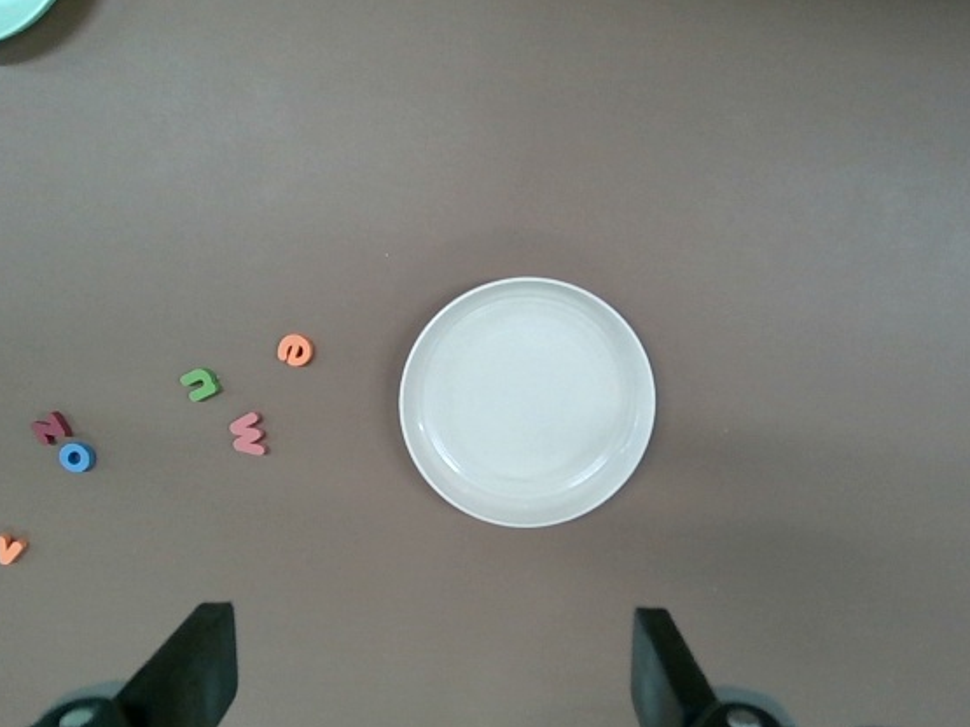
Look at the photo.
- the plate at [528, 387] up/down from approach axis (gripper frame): 0.3 inches up.
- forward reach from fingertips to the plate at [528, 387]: 15.0 inches.
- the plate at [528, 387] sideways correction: 1.9 inches right.
